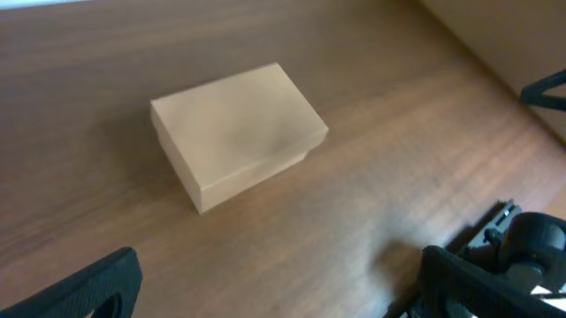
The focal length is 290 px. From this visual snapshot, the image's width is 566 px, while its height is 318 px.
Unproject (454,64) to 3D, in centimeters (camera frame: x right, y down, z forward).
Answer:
(45.5, -25.1, 75.6)

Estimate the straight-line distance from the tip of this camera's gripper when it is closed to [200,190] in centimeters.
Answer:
24.4

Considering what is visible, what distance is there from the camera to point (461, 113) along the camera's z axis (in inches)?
26.37

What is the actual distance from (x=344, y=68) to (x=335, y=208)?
1.074 feet

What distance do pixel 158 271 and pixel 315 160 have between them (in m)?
0.290

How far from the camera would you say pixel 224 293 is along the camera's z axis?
1.208ft

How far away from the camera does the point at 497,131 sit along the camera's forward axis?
2.217 ft

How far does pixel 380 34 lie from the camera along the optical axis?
72.6cm

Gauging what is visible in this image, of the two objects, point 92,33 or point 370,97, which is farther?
point 370,97

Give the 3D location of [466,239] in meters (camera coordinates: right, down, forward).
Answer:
(0.328, 0.144, 0.508)

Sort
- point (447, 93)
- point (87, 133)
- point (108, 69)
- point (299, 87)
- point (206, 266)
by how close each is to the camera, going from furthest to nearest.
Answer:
point (447, 93) > point (299, 87) > point (108, 69) > point (87, 133) > point (206, 266)

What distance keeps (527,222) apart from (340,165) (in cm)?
26.7

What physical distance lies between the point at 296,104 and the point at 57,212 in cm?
34.2

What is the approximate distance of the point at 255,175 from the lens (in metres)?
0.394

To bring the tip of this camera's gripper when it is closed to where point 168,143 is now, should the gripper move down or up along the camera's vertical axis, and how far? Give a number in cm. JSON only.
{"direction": "up", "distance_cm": 5.4}

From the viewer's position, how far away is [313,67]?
60.3 centimetres

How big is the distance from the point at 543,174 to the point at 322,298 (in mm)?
618

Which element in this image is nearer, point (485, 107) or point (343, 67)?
point (343, 67)

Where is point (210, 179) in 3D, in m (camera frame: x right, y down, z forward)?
(-0.083, 0.023, 0.326)

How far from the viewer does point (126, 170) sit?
40.6 cm

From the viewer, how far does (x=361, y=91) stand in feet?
2.001

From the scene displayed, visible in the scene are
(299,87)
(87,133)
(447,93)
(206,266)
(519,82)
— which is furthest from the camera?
(519,82)

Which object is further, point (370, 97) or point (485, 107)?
point (485, 107)

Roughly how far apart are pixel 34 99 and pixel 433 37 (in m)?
0.904

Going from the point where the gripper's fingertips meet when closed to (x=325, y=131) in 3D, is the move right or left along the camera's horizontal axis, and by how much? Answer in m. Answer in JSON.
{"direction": "right", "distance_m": 0.060}

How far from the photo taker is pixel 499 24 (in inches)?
29.40

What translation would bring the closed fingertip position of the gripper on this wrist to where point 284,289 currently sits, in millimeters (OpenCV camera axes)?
(3, 144, 295)
